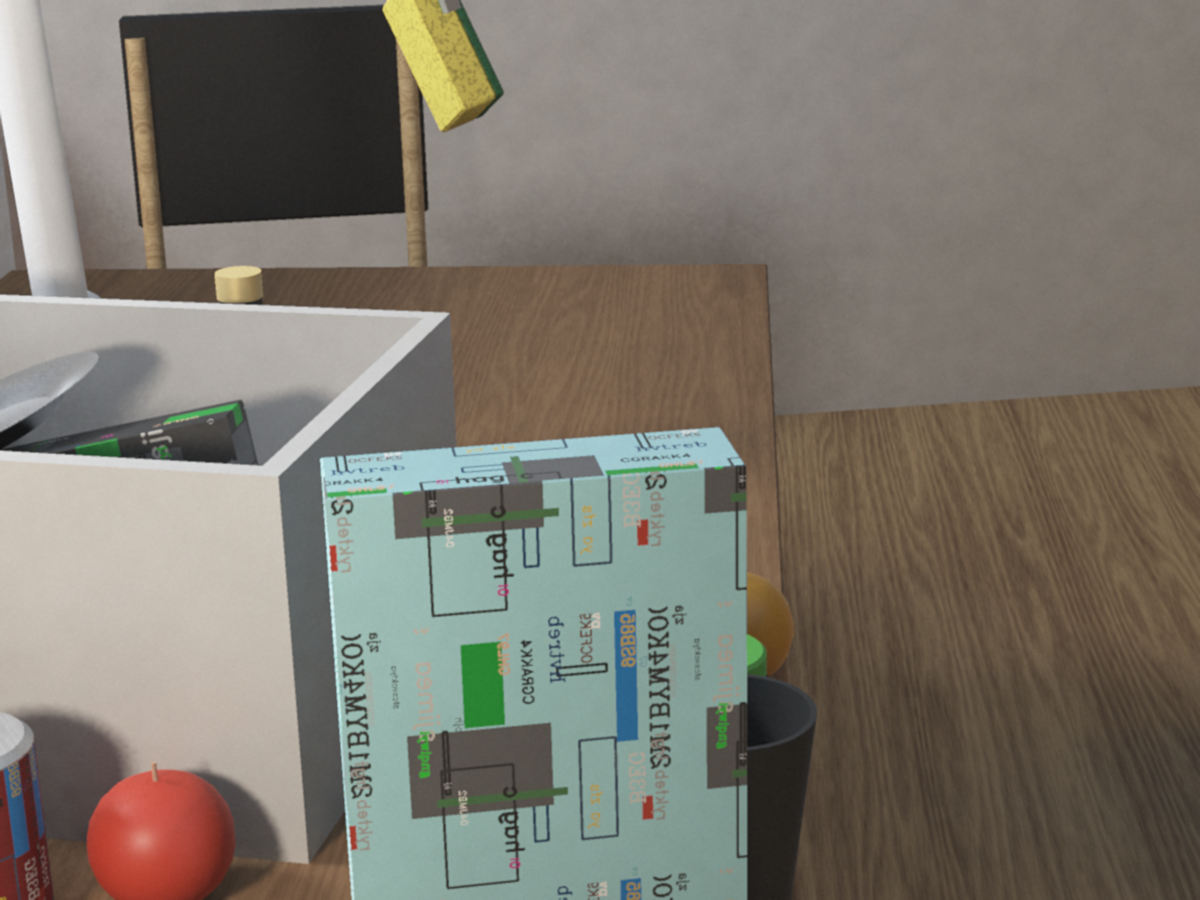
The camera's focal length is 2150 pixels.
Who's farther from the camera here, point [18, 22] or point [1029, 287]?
point [1029, 287]
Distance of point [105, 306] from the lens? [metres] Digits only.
1.38
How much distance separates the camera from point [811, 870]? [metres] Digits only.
2.44
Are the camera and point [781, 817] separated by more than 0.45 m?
yes
